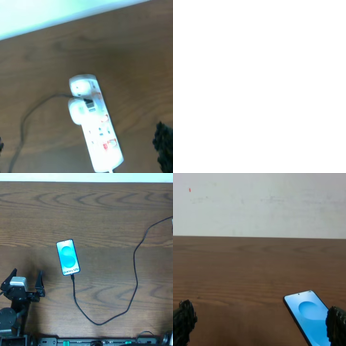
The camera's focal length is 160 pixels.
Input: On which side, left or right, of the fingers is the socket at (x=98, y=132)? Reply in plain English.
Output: Right, I think.
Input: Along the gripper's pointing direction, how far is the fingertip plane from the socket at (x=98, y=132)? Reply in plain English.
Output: 0.201 m forward.
